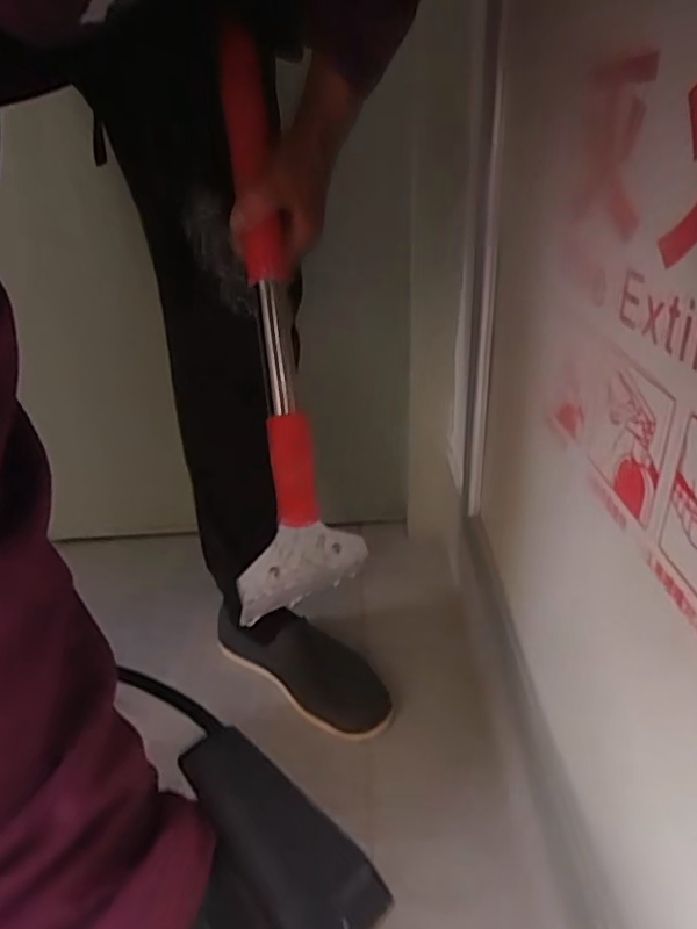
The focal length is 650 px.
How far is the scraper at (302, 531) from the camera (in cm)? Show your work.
Edge pixels: (243, 29), (261, 618)
True size ≈ 39.4 cm
Size in the image = √((261 - 243)² + (618 - 29)²) = 589 px
Depth = focal length · true size / size in the image = 650 · 39.4 / 589 = 43.5 cm
